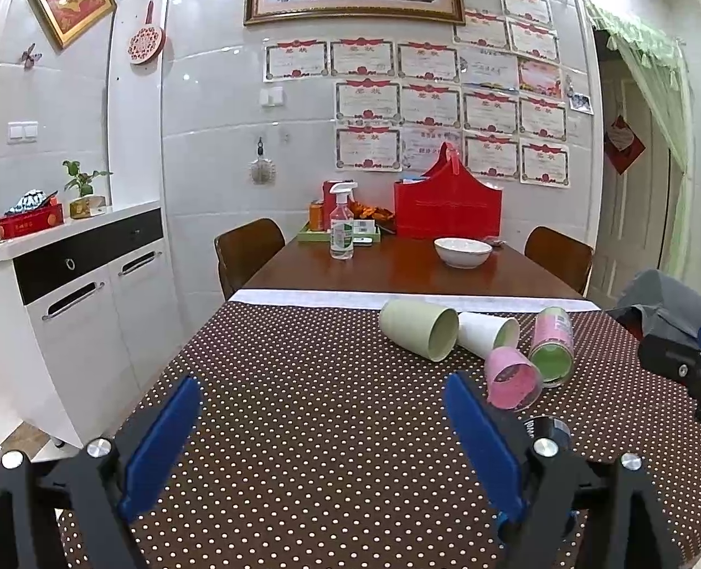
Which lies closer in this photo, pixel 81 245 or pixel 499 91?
pixel 81 245

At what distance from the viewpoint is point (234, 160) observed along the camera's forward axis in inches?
55.27

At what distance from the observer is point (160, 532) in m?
0.20

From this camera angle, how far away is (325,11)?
3.752 ft

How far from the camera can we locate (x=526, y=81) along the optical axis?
1206mm

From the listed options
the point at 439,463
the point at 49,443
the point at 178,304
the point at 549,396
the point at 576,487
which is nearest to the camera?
the point at 576,487

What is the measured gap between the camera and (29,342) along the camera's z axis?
706 mm

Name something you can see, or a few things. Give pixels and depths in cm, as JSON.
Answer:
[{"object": "red box", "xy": [447, 206], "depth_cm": 123.2}, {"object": "spray bottle", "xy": [342, 224], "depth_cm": 96.0}, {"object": "white bowl", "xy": [463, 252], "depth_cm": 88.5}, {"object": "pink cup", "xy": [511, 377], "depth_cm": 36.4}, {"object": "white cabinet", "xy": [80, 296], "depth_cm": 92.9}, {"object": "wooden table", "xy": [400, 268], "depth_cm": 90.6}]

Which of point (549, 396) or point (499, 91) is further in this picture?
point (499, 91)

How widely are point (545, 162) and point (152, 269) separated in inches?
75.27

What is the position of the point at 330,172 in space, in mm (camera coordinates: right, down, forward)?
(-79, -478, 1409)

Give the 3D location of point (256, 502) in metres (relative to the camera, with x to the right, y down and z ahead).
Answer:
(-0.079, 0.192, 0.248)

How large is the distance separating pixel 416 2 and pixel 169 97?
4.082 ft

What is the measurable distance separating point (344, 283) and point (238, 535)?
2.040ft

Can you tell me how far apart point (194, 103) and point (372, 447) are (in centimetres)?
160.2

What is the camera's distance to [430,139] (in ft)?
4.39

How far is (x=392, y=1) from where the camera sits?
1111mm

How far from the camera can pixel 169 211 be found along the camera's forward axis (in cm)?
149.6
